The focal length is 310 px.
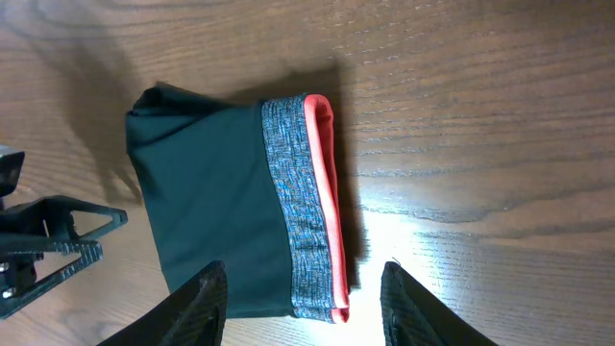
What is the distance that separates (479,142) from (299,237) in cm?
14.7

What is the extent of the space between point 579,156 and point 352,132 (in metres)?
0.145

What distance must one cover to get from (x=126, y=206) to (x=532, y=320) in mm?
425

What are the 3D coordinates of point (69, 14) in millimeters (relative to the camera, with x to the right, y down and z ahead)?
(-274, -183, 360)

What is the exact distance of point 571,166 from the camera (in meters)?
0.192

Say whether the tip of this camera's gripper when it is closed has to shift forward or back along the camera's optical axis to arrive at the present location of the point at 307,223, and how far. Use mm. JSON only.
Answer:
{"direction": "forward", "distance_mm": 145}

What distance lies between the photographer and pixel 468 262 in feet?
0.755

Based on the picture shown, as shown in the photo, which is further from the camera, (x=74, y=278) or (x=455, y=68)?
(x=74, y=278)

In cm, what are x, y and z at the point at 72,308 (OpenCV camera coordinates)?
(-37.8, 22.2, 50.2)

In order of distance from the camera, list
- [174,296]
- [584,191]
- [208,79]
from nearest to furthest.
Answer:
[174,296]
[584,191]
[208,79]

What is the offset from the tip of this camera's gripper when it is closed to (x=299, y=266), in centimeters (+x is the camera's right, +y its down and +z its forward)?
(-0.4, 4.2, 15.7)

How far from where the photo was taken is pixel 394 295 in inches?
3.23

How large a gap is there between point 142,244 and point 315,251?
260 millimetres

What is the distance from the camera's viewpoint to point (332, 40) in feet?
0.782

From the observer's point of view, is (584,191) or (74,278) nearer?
(584,191)

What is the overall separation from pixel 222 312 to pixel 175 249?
0.837ft

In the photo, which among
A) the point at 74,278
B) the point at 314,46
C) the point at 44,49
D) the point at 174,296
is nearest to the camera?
the point at 174,296

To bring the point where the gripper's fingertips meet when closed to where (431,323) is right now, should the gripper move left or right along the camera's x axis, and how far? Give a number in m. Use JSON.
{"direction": "right", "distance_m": 0.025}

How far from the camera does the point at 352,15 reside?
0.750ft

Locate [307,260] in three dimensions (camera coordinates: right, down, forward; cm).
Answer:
(0.3, 7.1, 24.7)

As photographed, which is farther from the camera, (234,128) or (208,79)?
(208,79)

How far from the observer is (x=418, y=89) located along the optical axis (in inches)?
8.67

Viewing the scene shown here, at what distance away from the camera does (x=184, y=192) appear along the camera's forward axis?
0.978ft

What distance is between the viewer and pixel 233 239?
283mm

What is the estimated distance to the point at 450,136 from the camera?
0.218 m

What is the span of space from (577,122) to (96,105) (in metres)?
0.459

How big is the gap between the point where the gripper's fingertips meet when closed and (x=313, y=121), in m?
0.133
